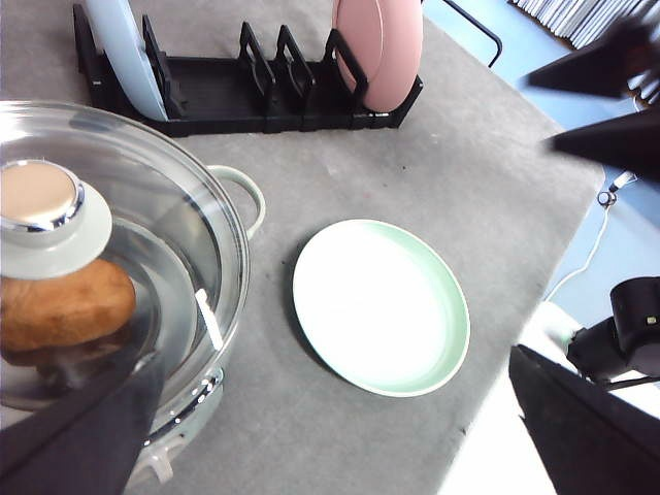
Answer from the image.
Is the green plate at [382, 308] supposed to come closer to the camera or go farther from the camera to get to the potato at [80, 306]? Closer
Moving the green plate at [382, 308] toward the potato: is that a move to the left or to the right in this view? Left
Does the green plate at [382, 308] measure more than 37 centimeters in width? Nope
